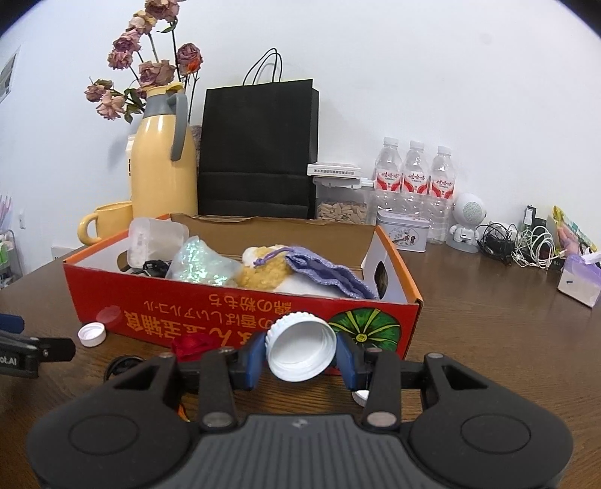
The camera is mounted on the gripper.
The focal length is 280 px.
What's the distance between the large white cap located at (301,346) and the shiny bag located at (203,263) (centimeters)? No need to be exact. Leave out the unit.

11

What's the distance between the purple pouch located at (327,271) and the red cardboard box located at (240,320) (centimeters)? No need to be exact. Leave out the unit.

8

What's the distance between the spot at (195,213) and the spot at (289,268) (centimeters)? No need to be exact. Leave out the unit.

39

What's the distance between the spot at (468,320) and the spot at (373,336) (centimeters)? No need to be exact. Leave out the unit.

18

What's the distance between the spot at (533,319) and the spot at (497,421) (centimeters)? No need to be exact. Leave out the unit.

37

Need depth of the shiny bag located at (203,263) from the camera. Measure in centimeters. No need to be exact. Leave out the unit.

20

